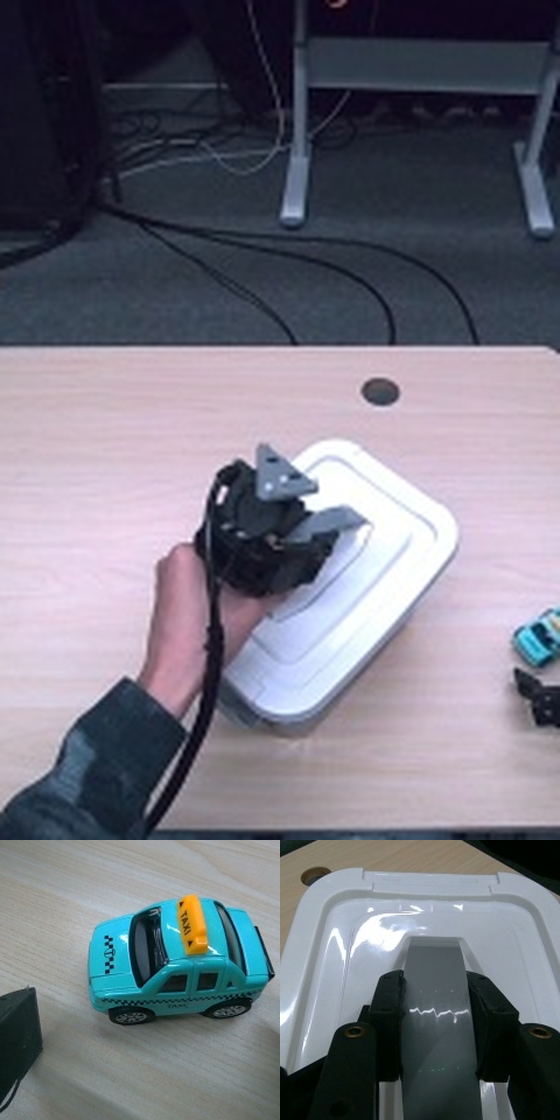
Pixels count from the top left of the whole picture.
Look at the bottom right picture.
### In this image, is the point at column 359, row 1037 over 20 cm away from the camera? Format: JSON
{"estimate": false}

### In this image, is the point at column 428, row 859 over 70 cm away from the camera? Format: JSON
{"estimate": false}

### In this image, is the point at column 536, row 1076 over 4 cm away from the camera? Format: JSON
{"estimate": true}

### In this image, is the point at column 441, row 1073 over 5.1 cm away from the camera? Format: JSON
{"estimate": true}

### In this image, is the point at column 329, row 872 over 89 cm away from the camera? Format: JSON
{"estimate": false}

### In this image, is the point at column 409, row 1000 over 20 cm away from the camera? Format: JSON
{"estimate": false}

